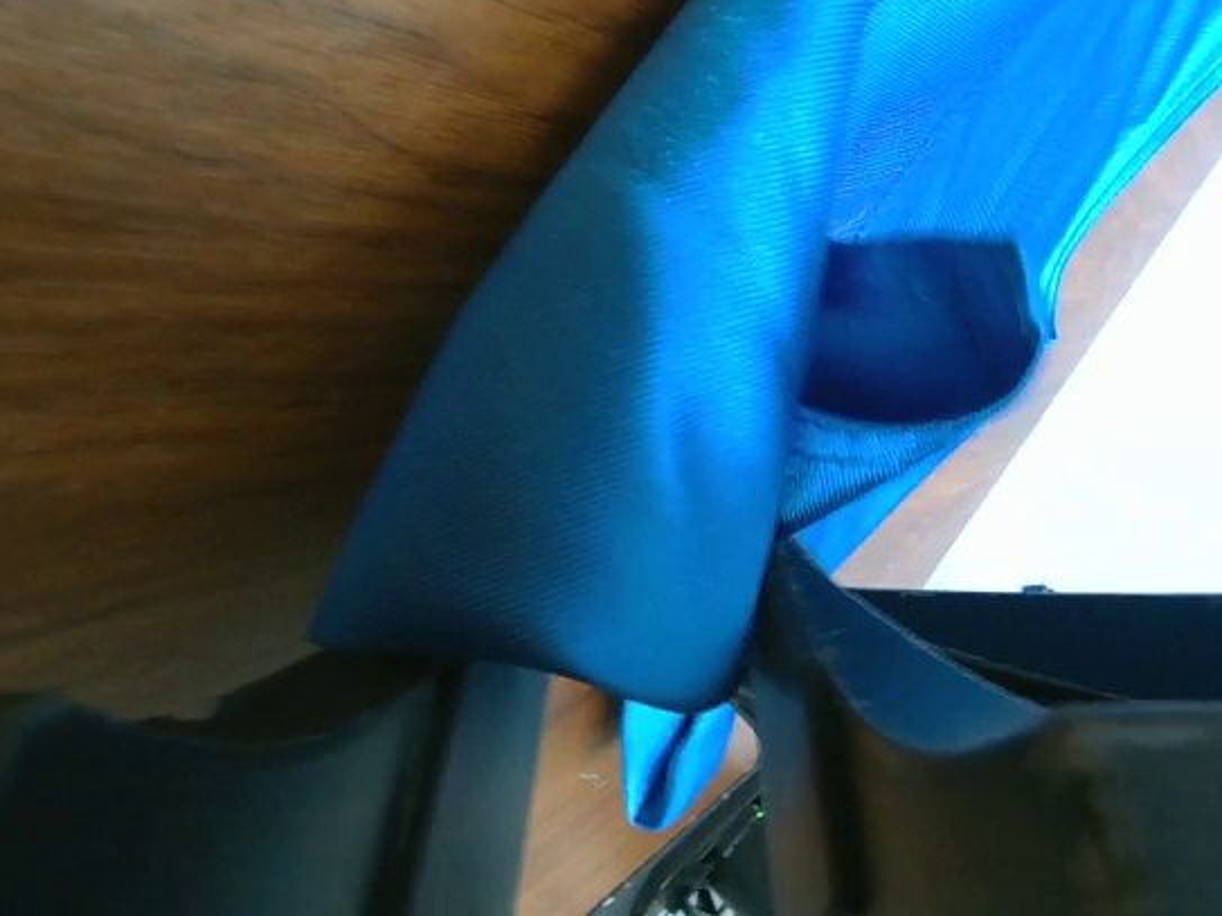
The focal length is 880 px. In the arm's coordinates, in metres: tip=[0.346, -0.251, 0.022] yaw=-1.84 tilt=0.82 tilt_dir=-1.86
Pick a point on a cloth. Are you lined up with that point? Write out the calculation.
Cloth: at (782, 284)
Where the gripper would land if lowered vertically: (589, 477)
Gap right in the picture ≈ 0.010 m
Gap up in the picture ≈ 0.058 m
Picture right, in the arm's axes = (cos(yaw), sin(yaw)) = (cos(-1.84), sin(-1.84)) = (-0.266, -0.964)
Picture up, in the arm's axes = (-sin(yaw), cos(yaw)) = (0.964, -0.266)
Move = gap right × picture right + gap up × picture up = 0.010 × (-0.266, -0.964) + 0.058 × (0.964, -0.266) = (0.053, -0.025) m
Target = tip + move = (0.346, -0.251) + (0.053, -0.025) = (0.399, -0.276) m
Length of the move = √(0.053² + (-0.025)²) = 0.059 m
Lined up (within 0.02 m)? 0.059 ≥ 0.02, so no
